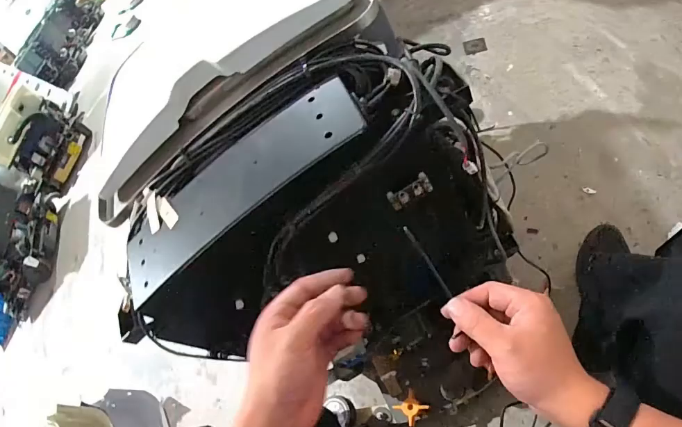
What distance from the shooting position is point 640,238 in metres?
0.709

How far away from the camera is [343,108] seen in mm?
345

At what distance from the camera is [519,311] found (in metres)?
0.276

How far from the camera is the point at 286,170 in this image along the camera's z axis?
342 mm

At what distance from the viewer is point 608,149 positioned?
32.76 inches

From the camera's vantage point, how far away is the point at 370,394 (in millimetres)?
847

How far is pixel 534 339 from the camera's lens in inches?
10.10

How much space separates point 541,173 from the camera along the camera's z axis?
0.890 metres

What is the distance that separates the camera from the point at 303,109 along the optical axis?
36.5 centimetres

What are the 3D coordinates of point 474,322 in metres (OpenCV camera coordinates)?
(0.094, 0.077, 0.287)

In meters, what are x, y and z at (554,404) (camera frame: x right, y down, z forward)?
(0.139, 0.126, 0.239)
